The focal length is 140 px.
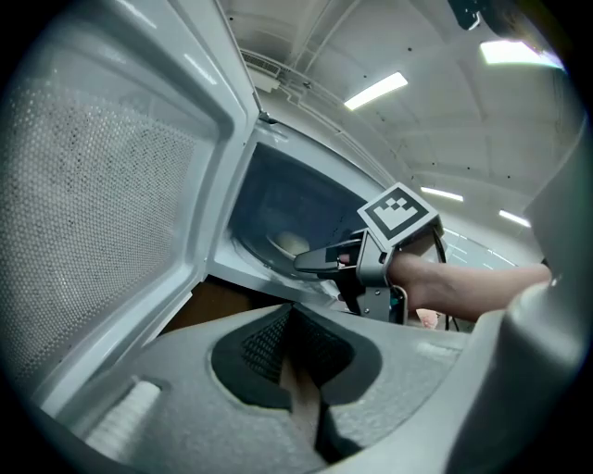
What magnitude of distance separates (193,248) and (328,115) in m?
3.821

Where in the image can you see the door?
[101,214]

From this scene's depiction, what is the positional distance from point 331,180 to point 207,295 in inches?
9.82

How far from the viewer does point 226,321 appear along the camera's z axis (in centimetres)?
7.4

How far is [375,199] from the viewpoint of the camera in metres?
0.151

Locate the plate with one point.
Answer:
[289, 243]

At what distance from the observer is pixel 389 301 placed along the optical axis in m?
0.118

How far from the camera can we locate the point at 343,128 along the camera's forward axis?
2753 millimetres

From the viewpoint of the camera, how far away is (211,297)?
7.34 inches

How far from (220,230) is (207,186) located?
0.078 meters

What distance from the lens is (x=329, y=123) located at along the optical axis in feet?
8.845

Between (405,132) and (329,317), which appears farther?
(405,132)

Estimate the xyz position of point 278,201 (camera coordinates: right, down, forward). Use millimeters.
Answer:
(-52, -109, 436)

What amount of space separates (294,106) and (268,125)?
3745 mm

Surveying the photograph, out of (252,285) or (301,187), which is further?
(301,187)

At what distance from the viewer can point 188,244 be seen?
129 millimetres

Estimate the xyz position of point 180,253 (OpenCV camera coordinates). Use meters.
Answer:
(-0.119, 0.018, 0.122)

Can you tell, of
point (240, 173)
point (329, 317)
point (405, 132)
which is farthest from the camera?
point (405, 132)

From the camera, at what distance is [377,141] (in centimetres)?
294.5
